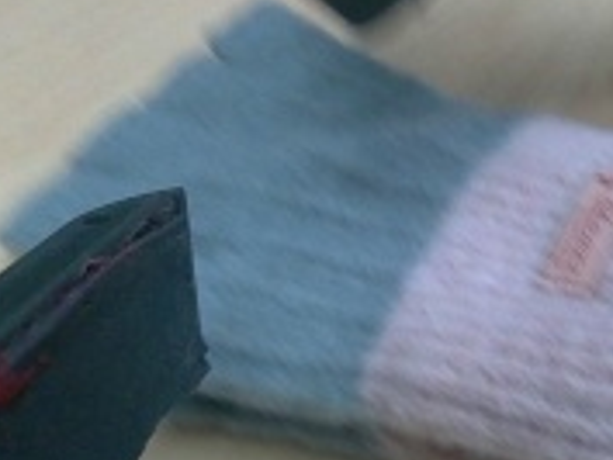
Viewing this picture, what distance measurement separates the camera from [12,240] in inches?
7.77

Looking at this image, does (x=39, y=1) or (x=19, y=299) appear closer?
(x=19, y=299)

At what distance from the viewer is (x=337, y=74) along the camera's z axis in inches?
8.27

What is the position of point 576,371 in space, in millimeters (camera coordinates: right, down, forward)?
(44, 23, 117)

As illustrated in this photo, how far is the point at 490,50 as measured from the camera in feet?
0.79

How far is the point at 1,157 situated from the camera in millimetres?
228

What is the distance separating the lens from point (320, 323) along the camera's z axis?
15.0cm

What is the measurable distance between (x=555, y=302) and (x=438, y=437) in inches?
1.20

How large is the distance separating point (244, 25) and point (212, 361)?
115mm

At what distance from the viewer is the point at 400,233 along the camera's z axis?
162mm

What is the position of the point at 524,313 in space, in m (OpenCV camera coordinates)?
(0.038, 0.015, 0.127)

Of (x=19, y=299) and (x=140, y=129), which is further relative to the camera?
(x=140, y=129)

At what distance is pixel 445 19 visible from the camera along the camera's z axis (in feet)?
0.85

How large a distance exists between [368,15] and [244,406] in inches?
3.19

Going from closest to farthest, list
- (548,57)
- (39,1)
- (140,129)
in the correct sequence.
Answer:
(140,129) < (548,57) < (39,1)

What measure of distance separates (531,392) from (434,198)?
0.197 feet

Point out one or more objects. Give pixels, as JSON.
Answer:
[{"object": "small orange-pink label", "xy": [597, 233]}]

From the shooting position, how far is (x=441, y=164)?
176 mm
